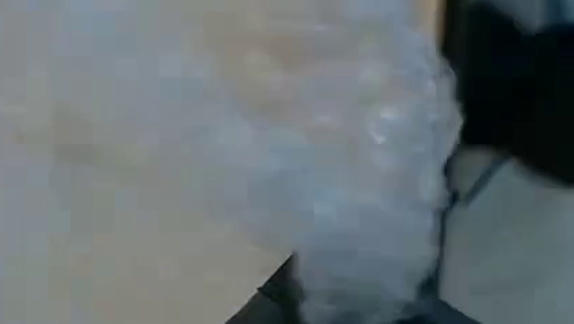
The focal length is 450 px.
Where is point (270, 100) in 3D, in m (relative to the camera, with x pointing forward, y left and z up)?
(0.210, 0.008, 0.028)

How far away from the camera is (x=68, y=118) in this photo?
19.0 centimetres

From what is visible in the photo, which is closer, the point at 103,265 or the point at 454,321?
the point at 454,321

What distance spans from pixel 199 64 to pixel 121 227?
83 millimetres

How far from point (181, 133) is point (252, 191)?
0.142 feet

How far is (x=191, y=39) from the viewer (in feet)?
0.673

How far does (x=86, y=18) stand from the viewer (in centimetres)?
18.9

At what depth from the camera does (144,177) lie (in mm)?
203

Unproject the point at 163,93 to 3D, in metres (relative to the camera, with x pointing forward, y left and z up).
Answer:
(0.203, 0.056, 0.031)

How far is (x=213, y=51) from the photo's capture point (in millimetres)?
208

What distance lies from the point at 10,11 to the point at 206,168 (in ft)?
0.338

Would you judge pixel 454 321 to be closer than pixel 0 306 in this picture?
Yes

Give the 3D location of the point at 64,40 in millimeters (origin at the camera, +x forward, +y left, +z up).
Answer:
(187, 94, 51)

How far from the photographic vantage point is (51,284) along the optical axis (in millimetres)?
192

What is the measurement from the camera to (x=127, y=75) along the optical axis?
0.197 meters

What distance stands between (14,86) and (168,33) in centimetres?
6.8

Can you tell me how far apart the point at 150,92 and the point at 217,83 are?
31mm

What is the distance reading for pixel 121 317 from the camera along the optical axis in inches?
8.04

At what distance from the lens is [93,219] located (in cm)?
19.7
